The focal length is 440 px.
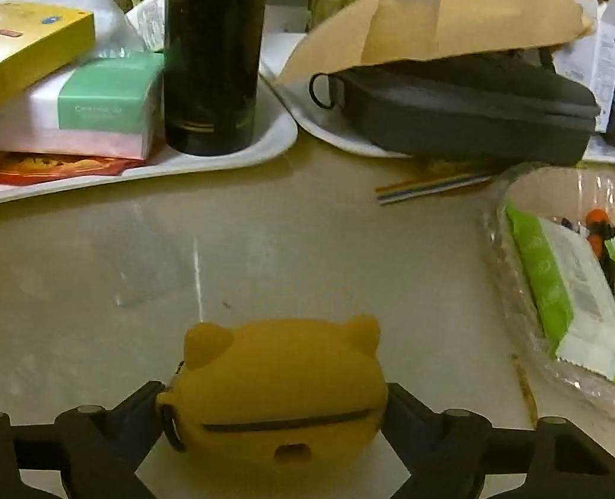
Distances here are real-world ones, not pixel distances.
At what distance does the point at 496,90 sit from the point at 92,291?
270mm

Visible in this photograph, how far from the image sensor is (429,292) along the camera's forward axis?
228 millimetres

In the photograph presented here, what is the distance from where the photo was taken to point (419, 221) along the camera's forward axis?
274 mm

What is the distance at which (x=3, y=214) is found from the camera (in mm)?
230

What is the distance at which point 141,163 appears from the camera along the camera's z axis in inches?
10.14

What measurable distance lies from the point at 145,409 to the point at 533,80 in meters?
0.316

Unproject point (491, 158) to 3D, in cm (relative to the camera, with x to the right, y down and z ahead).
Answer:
(12.9, -6.5, 28.9)

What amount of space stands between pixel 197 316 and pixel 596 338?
0.625 feet

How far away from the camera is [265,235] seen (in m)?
0.244

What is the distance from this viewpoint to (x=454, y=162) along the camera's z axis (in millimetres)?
303

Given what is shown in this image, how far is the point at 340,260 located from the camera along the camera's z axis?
23.7 cm

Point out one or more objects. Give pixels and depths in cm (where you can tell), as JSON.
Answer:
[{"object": "white tray", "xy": [221, 157]}, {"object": "beige table", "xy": [43, 317], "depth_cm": 18.1}, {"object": "black pouch", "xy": [458, 110], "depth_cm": 26.2}, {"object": "black flask", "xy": [221, 21], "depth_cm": 23.8}, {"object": "yellow bear-shaped case", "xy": [280, 377], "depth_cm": 10.9}, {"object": "yellow box", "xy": [2, 51], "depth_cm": 19.9}]

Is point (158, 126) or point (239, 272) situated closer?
point (239, 272)

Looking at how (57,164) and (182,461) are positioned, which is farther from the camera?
(57,164)

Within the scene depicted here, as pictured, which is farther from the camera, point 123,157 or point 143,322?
point 123,157

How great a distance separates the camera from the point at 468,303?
226 millimetres

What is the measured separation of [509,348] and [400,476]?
9.4 centimetres

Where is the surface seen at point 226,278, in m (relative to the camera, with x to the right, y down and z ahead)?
(-0.040, 0.014, 0.217)
